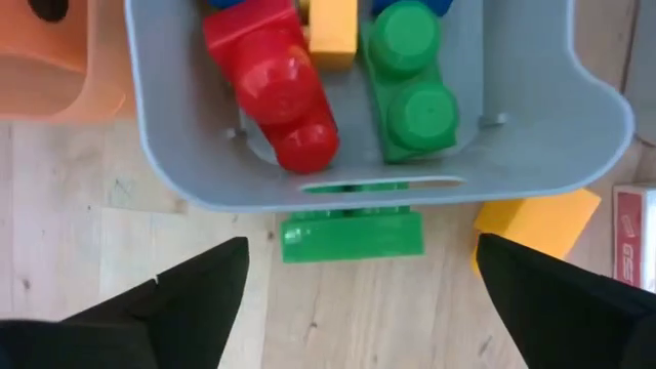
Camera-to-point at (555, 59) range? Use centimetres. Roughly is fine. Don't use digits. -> Eleven centimetres.
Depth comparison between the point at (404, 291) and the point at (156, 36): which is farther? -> The point at (404, 291).
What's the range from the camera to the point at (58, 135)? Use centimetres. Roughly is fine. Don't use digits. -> Seventeen centimetres.
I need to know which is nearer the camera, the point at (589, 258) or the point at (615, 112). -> The point at (615, 112).
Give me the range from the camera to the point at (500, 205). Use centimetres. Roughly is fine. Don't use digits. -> Sixteen centimetres.
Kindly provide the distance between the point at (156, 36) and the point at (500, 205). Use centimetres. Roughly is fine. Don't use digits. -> Sixteen centimetres.
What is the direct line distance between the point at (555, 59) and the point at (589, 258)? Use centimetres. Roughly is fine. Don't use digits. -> Twelve centimetres.
